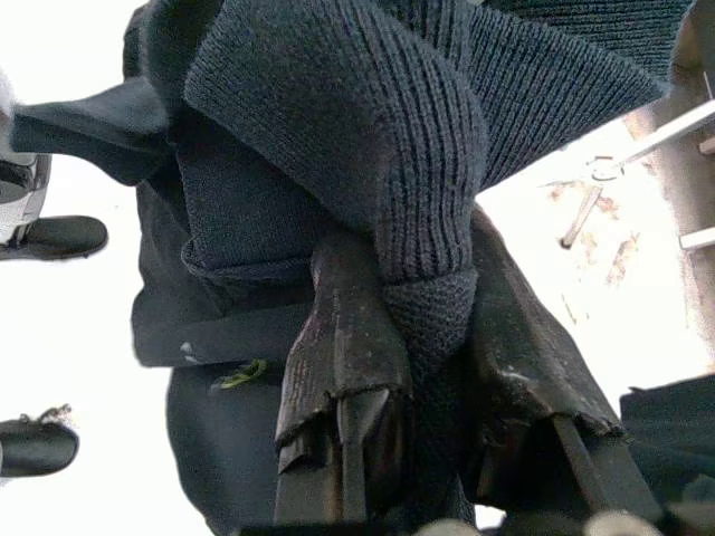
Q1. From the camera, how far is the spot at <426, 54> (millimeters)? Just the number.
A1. 56

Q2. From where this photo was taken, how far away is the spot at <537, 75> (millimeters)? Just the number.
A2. 66

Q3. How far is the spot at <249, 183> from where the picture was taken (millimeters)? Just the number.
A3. 99

